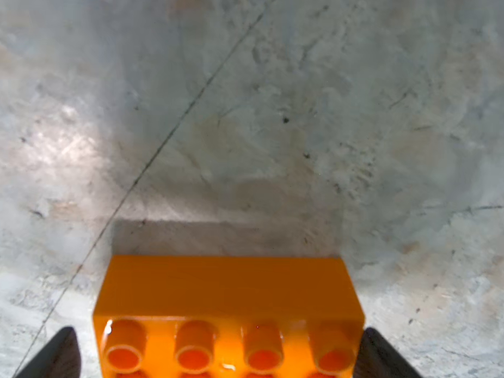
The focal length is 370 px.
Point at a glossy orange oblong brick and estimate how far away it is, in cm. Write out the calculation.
Position in the image: (219, 312)
Opposite edges: (95, 334), (360, 337)
Size in the image = √((360 - 95)² + (337 - 334)²) = 265 px
Physical size ≈ 6.2 cm
Distance = focal length · physical size / size in the image = 370 · 6.2 / 265 = 8.7 cm
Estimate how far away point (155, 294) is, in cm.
8.8
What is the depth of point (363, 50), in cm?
7.9
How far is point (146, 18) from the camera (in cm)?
7.6
